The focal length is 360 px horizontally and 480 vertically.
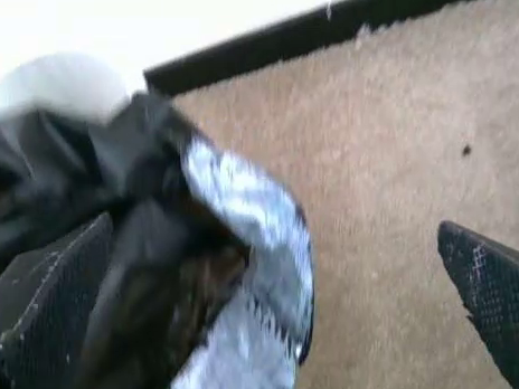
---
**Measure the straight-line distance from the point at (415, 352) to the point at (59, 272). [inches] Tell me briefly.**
About 13.9 in apart.

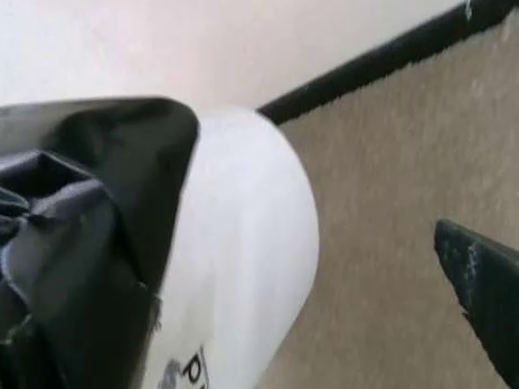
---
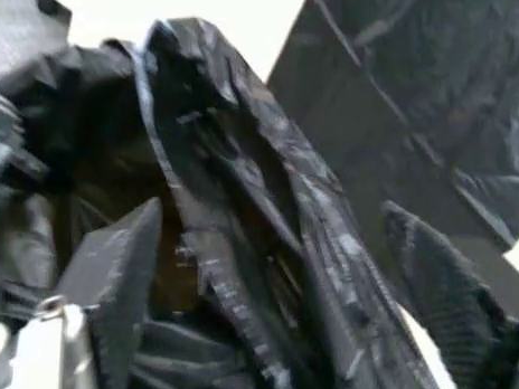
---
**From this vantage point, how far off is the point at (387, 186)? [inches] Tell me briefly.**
16.4 in from the camera.

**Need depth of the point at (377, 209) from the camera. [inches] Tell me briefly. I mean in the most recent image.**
Estimated at 17.0 in.

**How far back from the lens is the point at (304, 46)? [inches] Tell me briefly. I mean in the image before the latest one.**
22.4 in.

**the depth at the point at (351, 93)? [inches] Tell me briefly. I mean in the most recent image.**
16.6 in, roughly.

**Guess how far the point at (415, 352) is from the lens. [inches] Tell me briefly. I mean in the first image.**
14.0 in, roughly.

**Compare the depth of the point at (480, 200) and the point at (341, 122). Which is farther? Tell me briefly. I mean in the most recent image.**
The point at (341, 122) sits farther back.

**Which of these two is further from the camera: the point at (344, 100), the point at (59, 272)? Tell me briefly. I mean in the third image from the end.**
The point at (344, 100) is the more distant one.

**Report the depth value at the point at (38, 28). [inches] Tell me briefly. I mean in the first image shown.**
Maybe 22.6 in.

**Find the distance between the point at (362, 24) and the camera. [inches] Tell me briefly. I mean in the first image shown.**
It's roughly 22.4 in from the lens.

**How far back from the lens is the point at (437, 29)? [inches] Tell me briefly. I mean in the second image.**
About 21.3 in.

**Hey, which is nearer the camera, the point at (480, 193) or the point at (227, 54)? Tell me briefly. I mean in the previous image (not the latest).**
Closer: the point at (480, 193)

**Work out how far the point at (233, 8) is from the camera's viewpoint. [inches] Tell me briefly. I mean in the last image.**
Its depth is about 20.0 in.

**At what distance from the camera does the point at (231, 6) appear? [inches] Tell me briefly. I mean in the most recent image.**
Roughly 20.0 in from the viewpoint.

